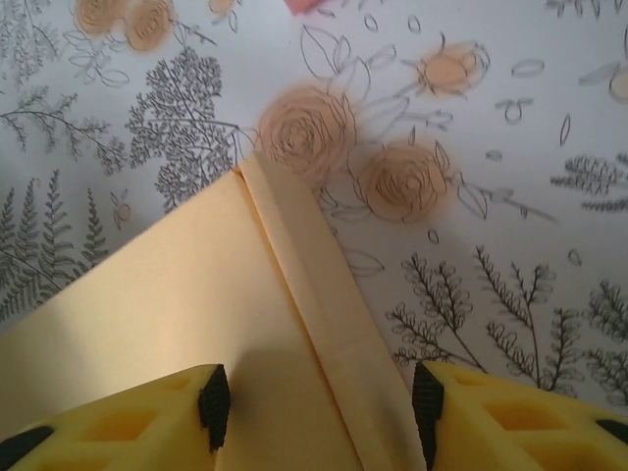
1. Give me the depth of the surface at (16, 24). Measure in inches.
Around 8.8 inches.
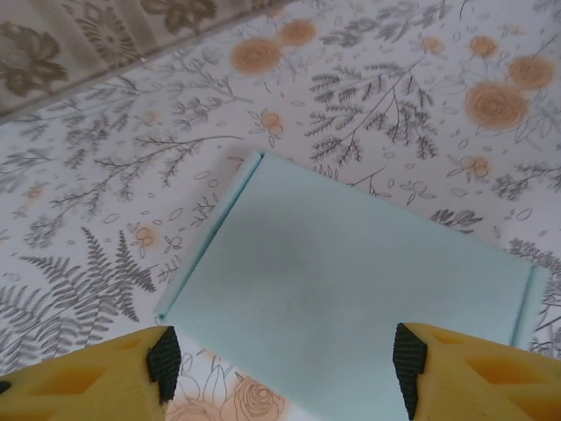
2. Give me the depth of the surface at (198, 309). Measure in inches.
Around 6.3 inches.
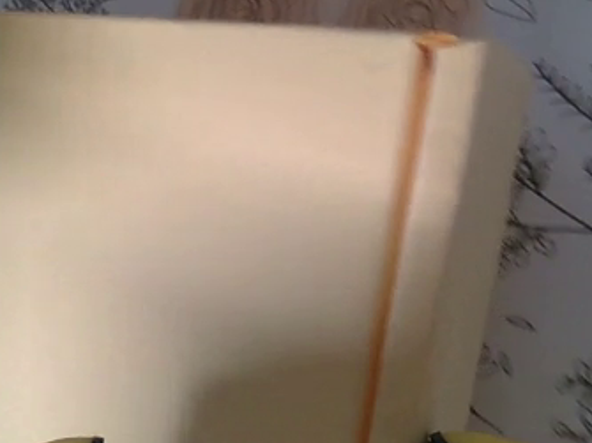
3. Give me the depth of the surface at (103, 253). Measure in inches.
Around 4.4 inches.
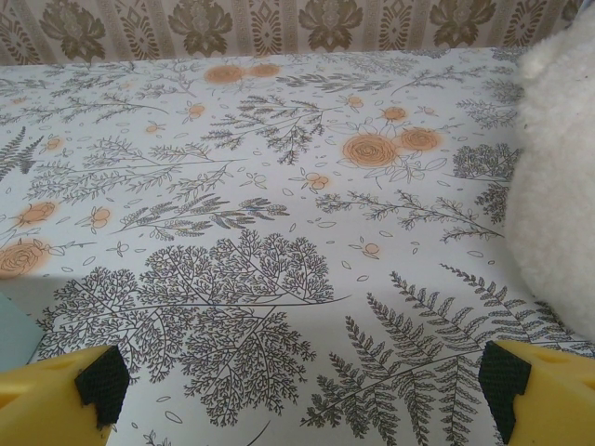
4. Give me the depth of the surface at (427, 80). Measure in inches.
Around 13.5 inches.
